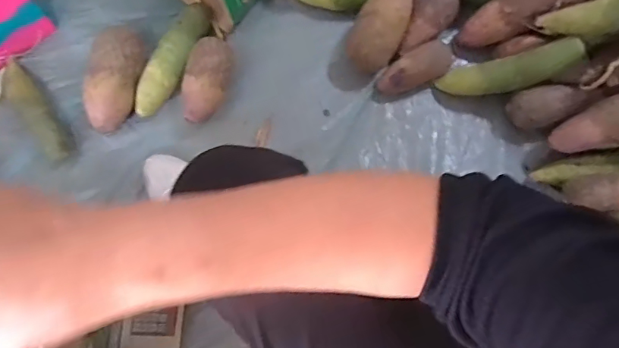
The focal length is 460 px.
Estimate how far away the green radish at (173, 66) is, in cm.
78.4
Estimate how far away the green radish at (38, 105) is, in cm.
76.9
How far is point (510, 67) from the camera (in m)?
0.716
